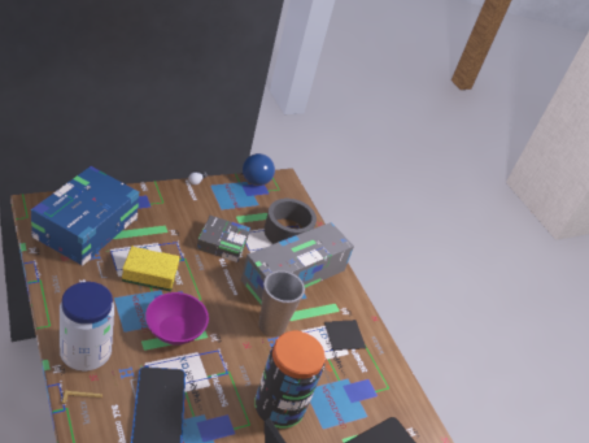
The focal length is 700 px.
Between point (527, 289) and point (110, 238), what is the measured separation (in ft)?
5.73

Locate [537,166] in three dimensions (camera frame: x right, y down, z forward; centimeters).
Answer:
(97.9, -22.0, 280.3)

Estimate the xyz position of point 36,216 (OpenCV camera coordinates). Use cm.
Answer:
(-43.2, -0.9, 117.4)

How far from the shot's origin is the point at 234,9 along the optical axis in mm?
1451

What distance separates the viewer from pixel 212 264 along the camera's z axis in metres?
1.26

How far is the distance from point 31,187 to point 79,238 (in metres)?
0.49

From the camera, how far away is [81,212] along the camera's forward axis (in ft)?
3.91

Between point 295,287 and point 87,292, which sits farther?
point 295,287

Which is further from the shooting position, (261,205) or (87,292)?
(261,205)

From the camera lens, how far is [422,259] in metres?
2.52

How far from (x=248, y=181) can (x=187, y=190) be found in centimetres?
12.5

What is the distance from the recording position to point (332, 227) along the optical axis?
1.30 meters

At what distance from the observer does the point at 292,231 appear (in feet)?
4.26

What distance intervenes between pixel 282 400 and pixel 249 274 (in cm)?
27.9

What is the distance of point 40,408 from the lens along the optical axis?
1.79 meters

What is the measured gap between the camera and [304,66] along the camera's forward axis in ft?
9.33

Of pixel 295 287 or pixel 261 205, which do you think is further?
pixel 261 205
